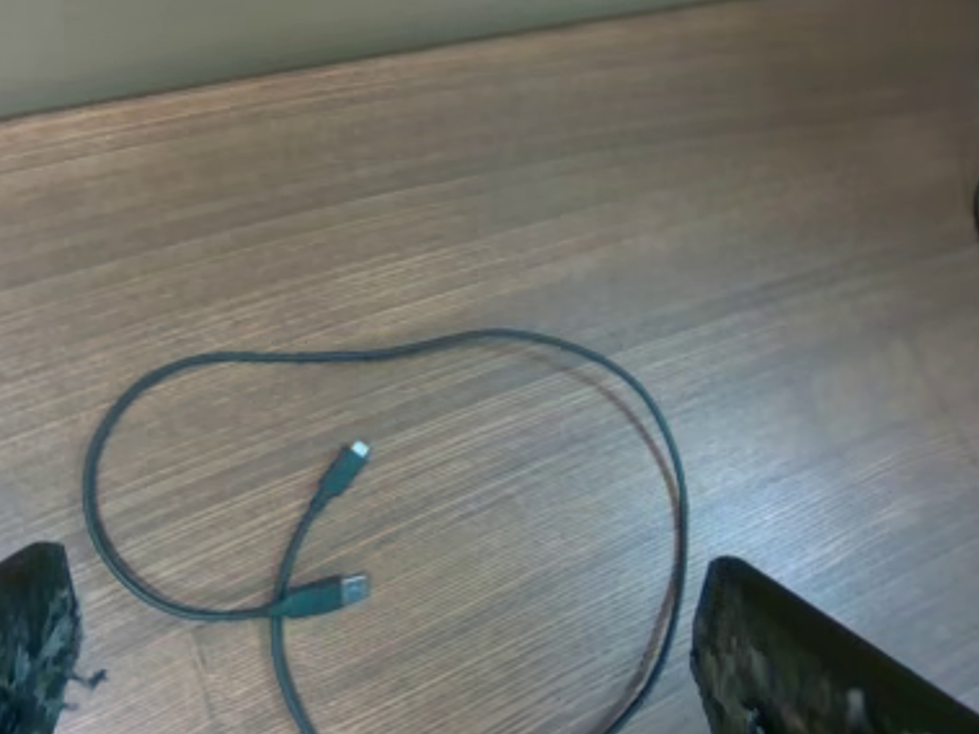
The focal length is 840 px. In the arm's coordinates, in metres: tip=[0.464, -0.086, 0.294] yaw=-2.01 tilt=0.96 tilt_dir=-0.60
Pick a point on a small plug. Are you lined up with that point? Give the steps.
Small plug: pixel (311, 600)
Spot straight below the gripper: (235, 698)
Error right in the image ≈ 0.030 m
Error up in the image ≈ 0.040 m
Image right, in the arm's axes = (cos(yaw), sin(yaw)) = (cos(-2.01), sin(-2.01)) = (-0.425, -0.905)
Image up, in the arm's axes = (-sin(yaw), cos(yaw)) = (0.905, -0.425)
Move = error right * image right + error up * image up = 0.030 * (-0.425, -0.905) + 0.040 * (0.905, -0.425) = (0.023, -0.044) m
Goal = tip + move = (0.464, -0.086) + (0.023, -0.044) = (0.487, -0.130) m
Distance to move = sqrt(0.023^2 + (-0.044)^2) = 0.050 m
Lined up (within 0.02 m)? 0.050 >= 0.02, so no
